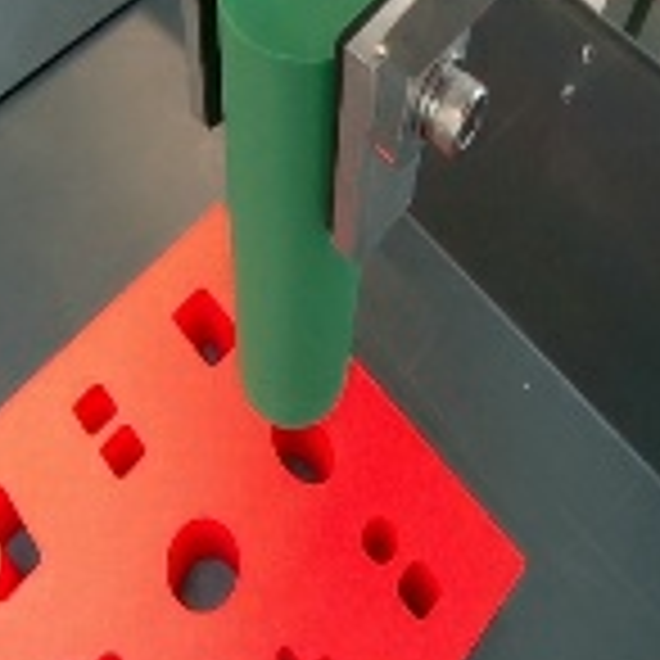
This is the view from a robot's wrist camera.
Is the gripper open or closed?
The gripper appears to be closed on an object.
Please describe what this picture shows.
A green cylindrical peg is held beside a metal gripper part above a red board with holes of various shapes, which rests on a dark grey surface.
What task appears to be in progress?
The robot appears to be performing a peg insertion task.
How much farther off is the spot at (495, 192) than the block at (124, 531)? Roughly is fine.
Depth-wise, the spot at (495, 192) exceeds the block at (124, 531) by 96 mm.
Any idea how far the peg at (291, 241) is from the block at (124, 531)? Roughly is fine.
The segment joining the peg at (291, 241) and the block at (124, 531) has a length of 238 mm.
does the spot at (585, 368) sit closer to the lens than the peg at (291, 241) does
No.
What's the camera's distance to the spot at (47, 472)? Roughly is fine.
The camera is separated from the spot at (47, 472) by 350 mm.
